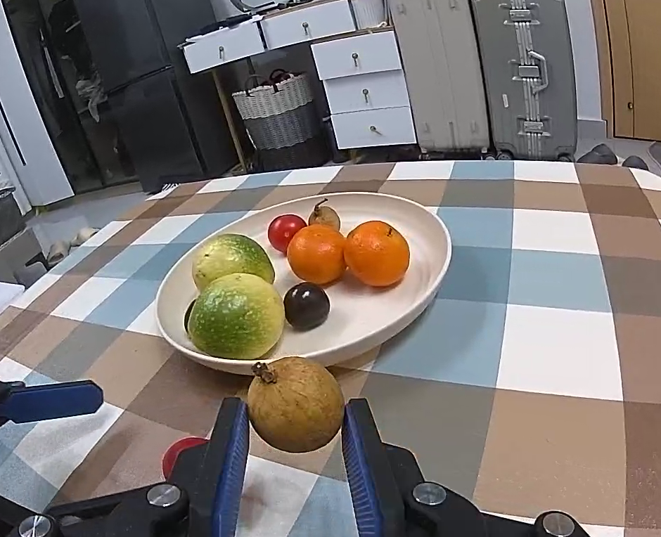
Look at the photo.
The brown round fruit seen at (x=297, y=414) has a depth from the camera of 11 centimetres.
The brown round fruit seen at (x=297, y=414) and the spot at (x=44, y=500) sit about 18 centimetres from each other.
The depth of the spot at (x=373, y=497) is 8 centimetres.
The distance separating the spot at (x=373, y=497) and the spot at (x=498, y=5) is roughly 162 centimetres.
